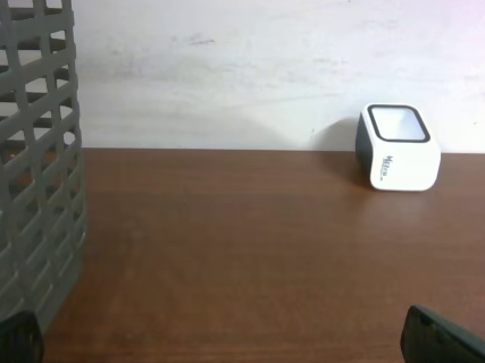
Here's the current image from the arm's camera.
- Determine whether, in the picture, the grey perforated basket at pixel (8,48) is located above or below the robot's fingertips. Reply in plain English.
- The grey perforated basket at pixel (8,48) appears above the robot's fingertips in the picture.
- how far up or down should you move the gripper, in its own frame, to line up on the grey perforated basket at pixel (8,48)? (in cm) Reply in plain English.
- Move 5.9 cm up.
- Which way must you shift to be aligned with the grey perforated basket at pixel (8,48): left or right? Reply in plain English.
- Confirmed: left.
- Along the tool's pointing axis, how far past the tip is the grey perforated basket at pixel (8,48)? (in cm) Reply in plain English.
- Something like 13.3 cm.
